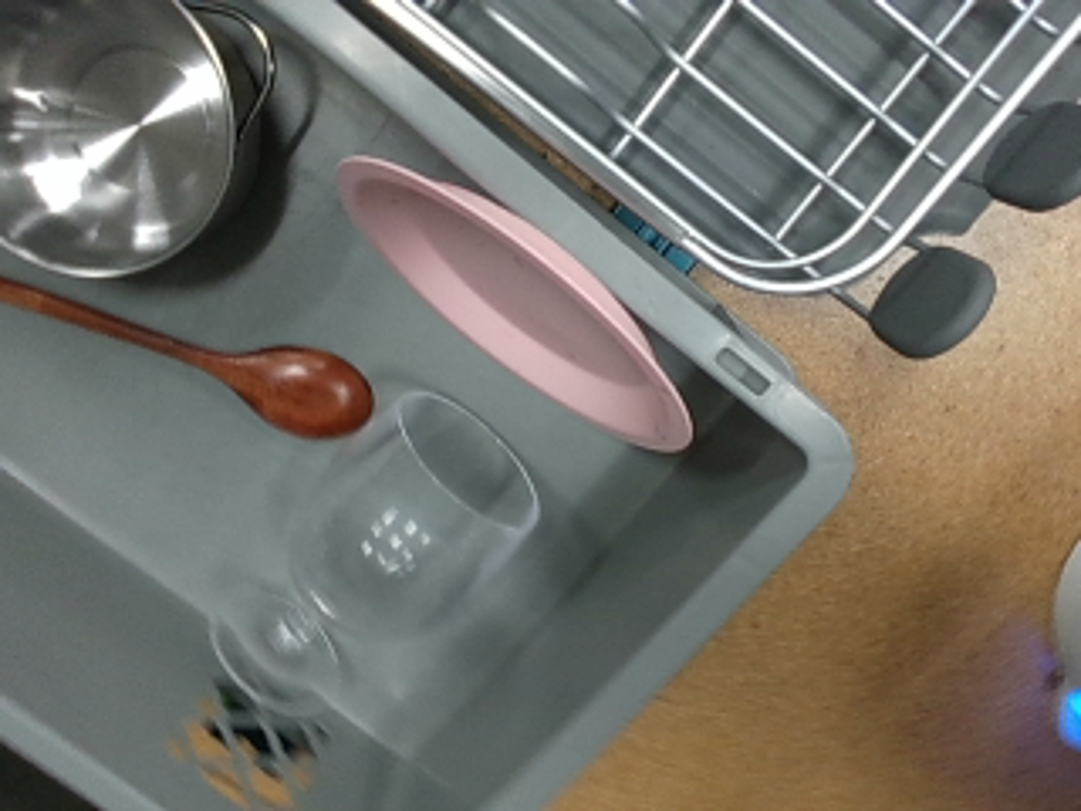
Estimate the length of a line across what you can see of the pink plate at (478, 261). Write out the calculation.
Actual size: about 15.1 cm
Opposite edges: (353, 160), (690, 436)
Size in pixels = sqrt((690 - 353)^2 + (436 - 160)^2) = 436 px
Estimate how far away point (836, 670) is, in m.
0.552
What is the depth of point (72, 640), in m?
0.439
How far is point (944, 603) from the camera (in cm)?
54.0
